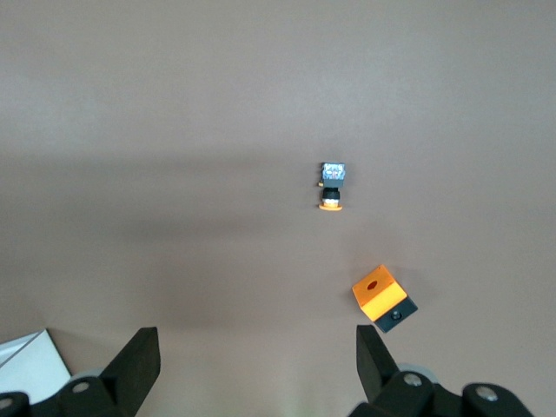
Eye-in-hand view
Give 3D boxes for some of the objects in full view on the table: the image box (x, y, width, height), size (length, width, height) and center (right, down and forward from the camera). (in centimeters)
- small toy figure: [319, 162, 27, 49]; [7.5, 3.6, 2.9]; [8.8, -3.7, 55.7] cm

